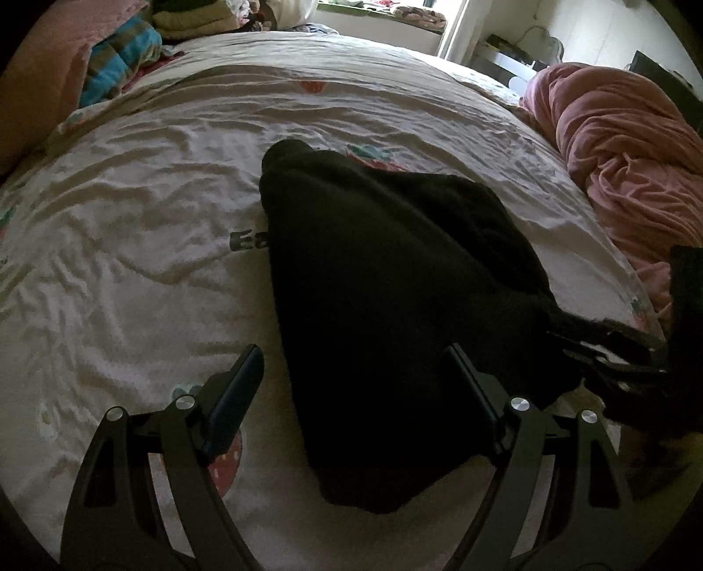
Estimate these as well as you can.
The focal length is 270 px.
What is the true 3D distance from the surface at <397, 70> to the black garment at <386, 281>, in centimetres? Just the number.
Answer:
84
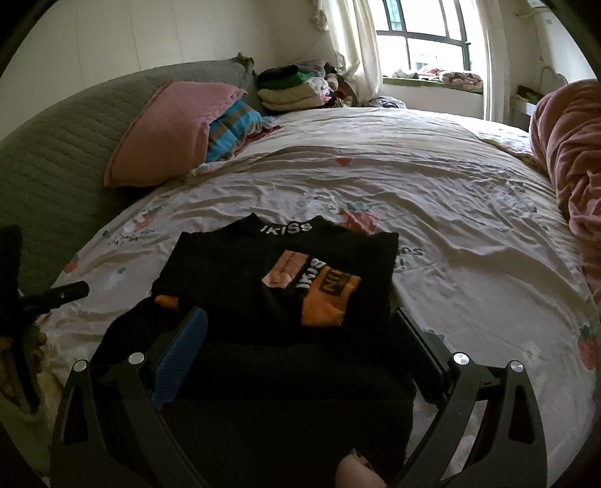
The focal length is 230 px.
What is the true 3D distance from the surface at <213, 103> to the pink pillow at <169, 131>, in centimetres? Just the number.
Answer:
25
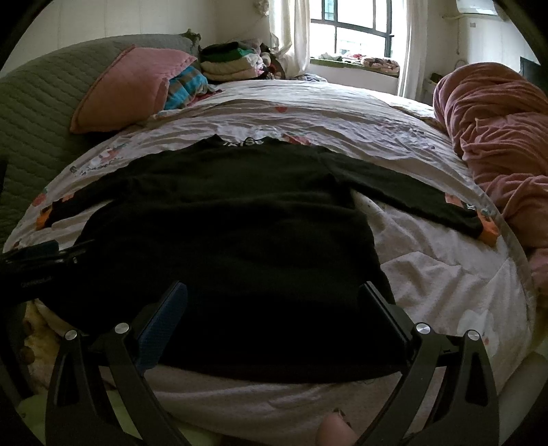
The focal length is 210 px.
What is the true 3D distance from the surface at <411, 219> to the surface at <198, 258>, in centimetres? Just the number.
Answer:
29
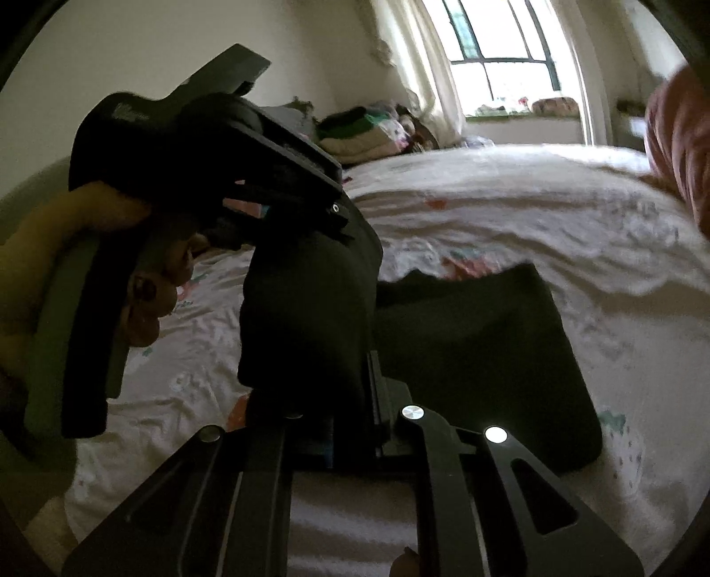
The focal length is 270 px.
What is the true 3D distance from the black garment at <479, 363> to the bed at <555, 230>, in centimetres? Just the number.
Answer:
28
